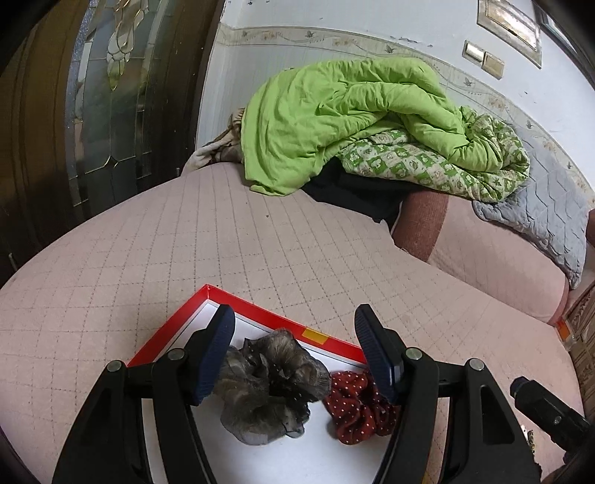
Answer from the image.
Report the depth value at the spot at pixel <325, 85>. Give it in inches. 19.2 inches
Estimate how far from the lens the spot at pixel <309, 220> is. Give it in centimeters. 45.8 centimeters
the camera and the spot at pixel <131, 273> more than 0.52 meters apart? no
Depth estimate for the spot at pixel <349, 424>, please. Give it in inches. 5.8 inches
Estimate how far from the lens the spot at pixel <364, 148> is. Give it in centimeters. 51.7 centimeters
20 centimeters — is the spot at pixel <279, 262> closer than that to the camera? no
